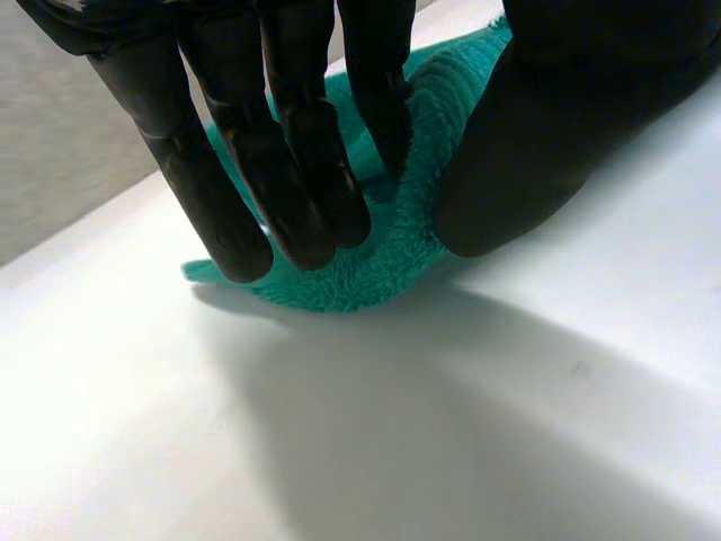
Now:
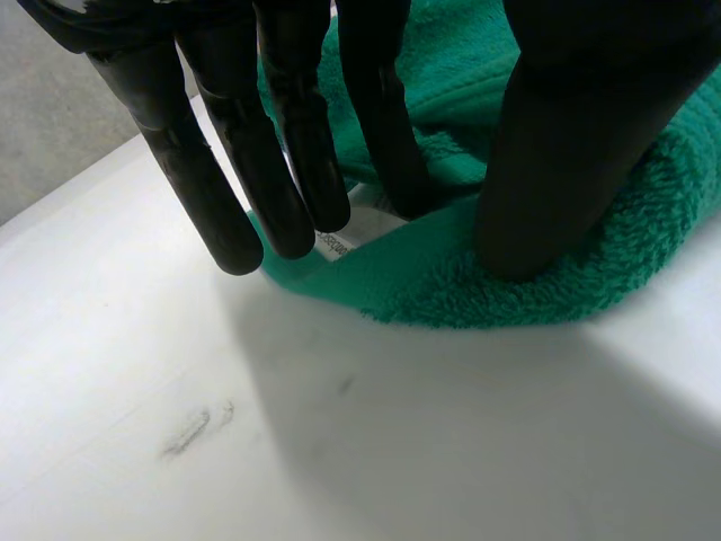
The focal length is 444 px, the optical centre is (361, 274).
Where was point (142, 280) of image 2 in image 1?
out of view
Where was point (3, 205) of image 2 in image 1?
out of view
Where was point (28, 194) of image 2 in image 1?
out of view
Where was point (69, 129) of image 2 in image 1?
out of view
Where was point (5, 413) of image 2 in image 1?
out of view
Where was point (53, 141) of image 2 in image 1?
out of view
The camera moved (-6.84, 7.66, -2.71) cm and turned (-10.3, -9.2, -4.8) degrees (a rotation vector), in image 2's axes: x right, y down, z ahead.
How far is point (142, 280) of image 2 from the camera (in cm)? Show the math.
In image 1: out of view, so can't triangulate
Estimated depth ~ 23.5 cm
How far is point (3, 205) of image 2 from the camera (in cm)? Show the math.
In image 1: out of view, so can't triangulate
Estimated depth ~ 56.8 cm
